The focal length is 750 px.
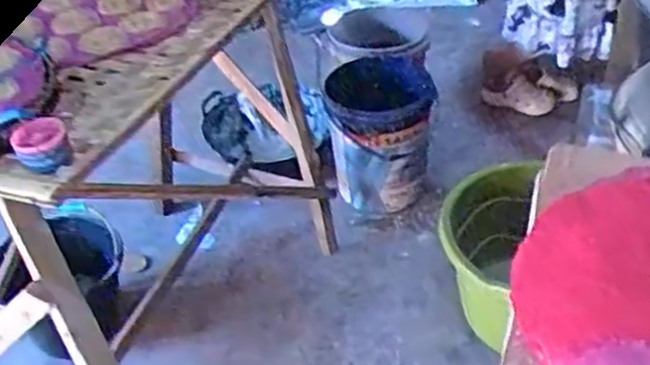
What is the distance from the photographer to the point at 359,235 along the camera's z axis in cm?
225.0

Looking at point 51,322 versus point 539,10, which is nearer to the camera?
point 51,322

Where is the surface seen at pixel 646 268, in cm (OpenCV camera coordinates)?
(29.4, 7.8, 68.1)

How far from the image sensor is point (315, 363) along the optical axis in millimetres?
1843

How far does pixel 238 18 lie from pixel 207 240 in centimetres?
103.8

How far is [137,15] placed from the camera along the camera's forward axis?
136.1 centimetres

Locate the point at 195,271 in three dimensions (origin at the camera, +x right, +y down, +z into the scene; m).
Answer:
(-0.374, 0.257, 2.156)

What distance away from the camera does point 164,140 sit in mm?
2290

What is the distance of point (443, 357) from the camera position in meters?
1.86

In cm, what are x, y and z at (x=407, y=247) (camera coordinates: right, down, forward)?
(24.0, 19.0, 217.4)

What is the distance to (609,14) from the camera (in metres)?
2.37

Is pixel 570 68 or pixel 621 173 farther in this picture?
pixel 570 68

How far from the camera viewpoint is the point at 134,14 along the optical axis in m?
1.37

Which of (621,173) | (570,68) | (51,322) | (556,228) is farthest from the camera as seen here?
(570,68)

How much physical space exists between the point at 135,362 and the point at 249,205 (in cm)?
62.0

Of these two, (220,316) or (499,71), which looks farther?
(499,71)

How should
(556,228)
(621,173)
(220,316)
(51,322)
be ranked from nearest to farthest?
1. (556,228)
2. (621,173)
3. (51,322)
4. (220,316)

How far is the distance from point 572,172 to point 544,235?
14.8cm

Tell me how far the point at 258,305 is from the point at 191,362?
265 mm

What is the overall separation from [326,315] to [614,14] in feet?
4.35

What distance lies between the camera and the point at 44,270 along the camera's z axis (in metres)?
1.19

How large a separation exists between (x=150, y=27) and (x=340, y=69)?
1.31 m

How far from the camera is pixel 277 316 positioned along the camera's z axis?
6.622 feet
